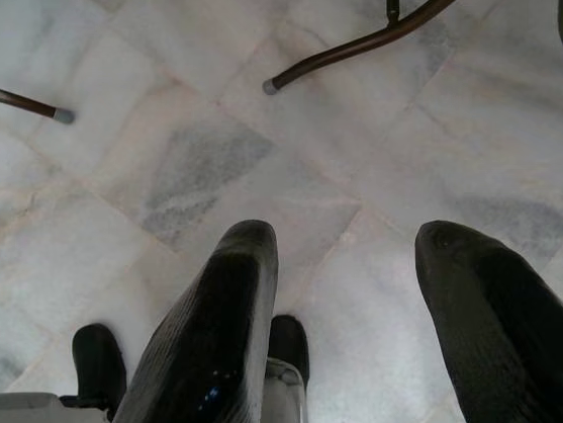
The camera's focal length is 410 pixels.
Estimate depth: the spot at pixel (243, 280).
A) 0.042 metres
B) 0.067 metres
B

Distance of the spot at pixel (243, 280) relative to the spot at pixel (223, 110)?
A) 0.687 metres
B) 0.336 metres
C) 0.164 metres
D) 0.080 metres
A

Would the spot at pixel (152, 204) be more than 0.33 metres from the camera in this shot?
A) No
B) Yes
B

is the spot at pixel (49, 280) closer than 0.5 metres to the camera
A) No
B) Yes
A

